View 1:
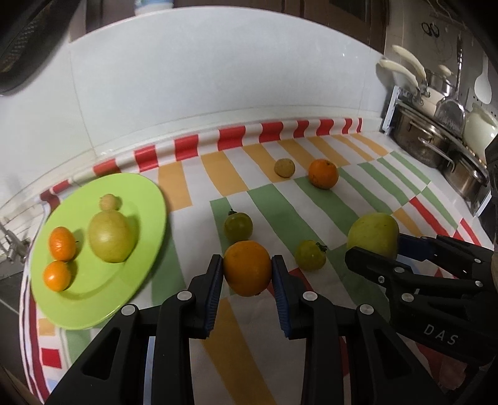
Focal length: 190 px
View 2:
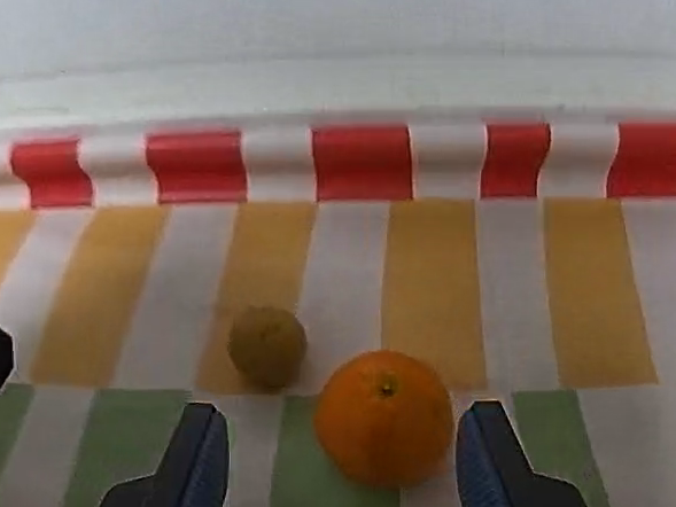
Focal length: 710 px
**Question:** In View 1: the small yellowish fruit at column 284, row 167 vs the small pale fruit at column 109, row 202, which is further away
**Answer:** small yellowish fruit

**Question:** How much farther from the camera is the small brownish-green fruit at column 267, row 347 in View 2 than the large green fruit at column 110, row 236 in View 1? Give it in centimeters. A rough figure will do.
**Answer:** 10

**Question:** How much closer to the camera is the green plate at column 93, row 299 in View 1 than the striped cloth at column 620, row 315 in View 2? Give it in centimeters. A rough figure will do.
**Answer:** 14

